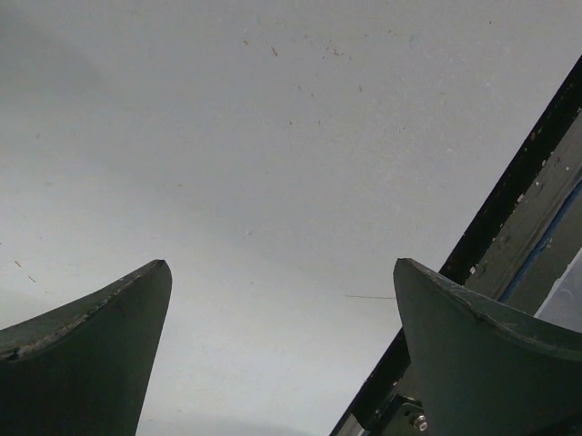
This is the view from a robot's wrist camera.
The spot at (x=456, y=69) is further than the spot at (x=273, y=73) by how much?
A: 13.3 centimetres B: 5.2 centimetres C: 3.2 centimetres D: 8.3 centimetres
B
The spot at (x=386, y=209) is further than the spot at (x=16, y=246) by how much?
A: 9.1 centimetres B: 2.1 centimetres C: 4.3 centimetres
A
Need to know the nearer one: the spot at (x=280, y=398) or the spot at (x=262, y=212).
A: the spot at (x=262, y=212) B: the spot at (x=280, y=398)
A
Measure how far the spot at (x=456, y=69) and the spot at (x=386, y=209) are from each other.
A: 11.1 centimetres B: 5.2 centimetres C: 7.6 centimetres D: 16.2 centimetres
A
Quick one: depth of the spot at (x=386, y=292)?
A: 22.1 centimetres B: 46.6 centimetres C: 32.1 centimetres D: 67.8 centimetres
C
What is the distance between the spot at (x=273, y=73) and the spot at (x=16, y=246), measured point to point?
A: 33.8 centimetres B: 17.0 centimetres
B
how far the spot at (x=262, y=212) from the spot at (x=280, y=398)
A: 23.9 centimetres B: 15.7 centimetres C: 36.3 centimetres
B
